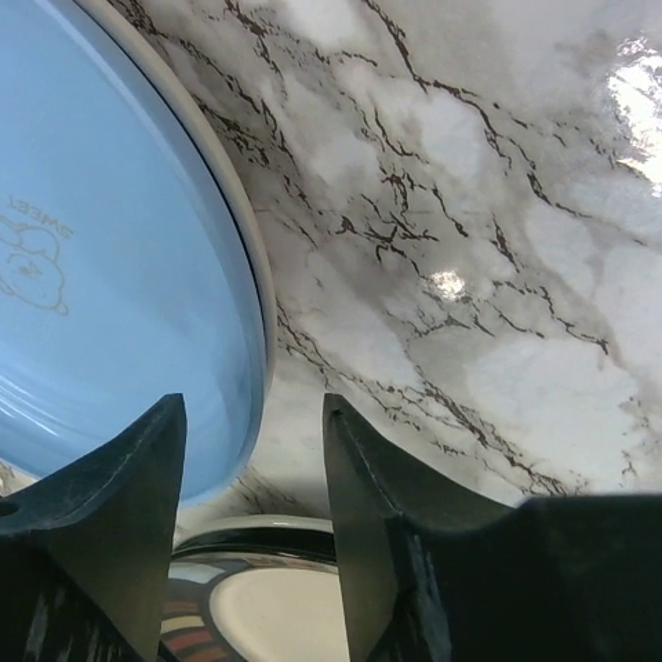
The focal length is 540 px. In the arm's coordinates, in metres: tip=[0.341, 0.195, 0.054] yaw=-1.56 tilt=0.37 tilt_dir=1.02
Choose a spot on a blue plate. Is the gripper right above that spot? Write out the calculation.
Blue plate: at (40, 268)
Spot straight below the gripper: (256, 398)
Error right in the image ≈ -0.082 m
Error up in the image ≈ 0.015 m
Image right, in the arm's axes = (cos(yaw), sin(yaw)) = (cos(-1.56), sin(-1.56)) = (0.011, -1.000)
Image up, in the arm's axes = (-sin(yaw), cos(yaw)) = (1.000, 0.011)
Move = error right · image right + error up · image up = -0.082 · (0.011, -1.000) + 0.015 · (1.000, 0.011) = (0.014, 0.082) m
New position = tip + move = (0.341, 0.195) + (0.014, 0.082) = (0.355, 0.277) m
Length of the move = √(0.014² + 0.082²) = 0.083 m
Lined up (within 0.02 m)? 0.083 ≥ 0.02, so no
